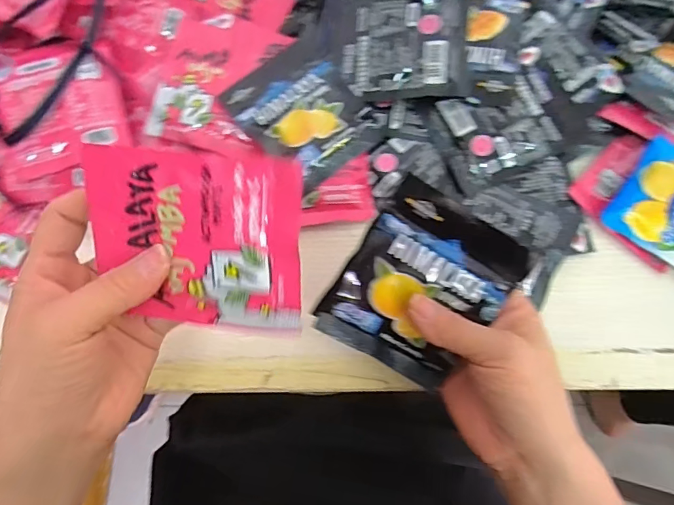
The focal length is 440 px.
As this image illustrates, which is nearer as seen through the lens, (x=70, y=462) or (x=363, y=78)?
(x=70, y=462)

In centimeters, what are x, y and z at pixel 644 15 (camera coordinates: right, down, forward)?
(25.3, -19.5, 36.3)

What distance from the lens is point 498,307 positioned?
25.6 cm

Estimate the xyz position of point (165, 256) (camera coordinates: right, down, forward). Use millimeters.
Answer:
(-82, 2, 211)

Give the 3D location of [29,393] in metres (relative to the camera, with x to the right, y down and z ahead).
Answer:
(-0.132, 0.060, 0.189)

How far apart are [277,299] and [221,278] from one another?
0.029m

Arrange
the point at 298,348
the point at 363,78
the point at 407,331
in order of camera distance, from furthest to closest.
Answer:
the point at 363,78
the point at 298,348
the point at 407,331

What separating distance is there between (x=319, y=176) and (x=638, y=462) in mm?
1037

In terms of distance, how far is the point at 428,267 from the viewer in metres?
0.252

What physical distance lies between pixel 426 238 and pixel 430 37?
180 millimetres

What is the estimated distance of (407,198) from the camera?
0.787 ft

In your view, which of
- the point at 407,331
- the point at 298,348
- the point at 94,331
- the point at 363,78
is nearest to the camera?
the point at 94,331

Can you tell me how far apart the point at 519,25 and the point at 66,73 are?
0.352 metres

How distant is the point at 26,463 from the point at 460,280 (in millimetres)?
232

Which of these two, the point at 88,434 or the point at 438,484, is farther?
the point at 438,484

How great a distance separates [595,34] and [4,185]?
480 mm

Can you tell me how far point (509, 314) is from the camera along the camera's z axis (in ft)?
0.825

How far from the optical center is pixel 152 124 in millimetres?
342

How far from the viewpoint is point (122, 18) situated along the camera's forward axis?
36.0cm

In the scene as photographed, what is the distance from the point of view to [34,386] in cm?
18.8

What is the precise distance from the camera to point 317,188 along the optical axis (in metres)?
0.341

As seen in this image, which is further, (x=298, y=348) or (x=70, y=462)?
(x=298, y=348)

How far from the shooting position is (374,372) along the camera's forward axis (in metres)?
0.307
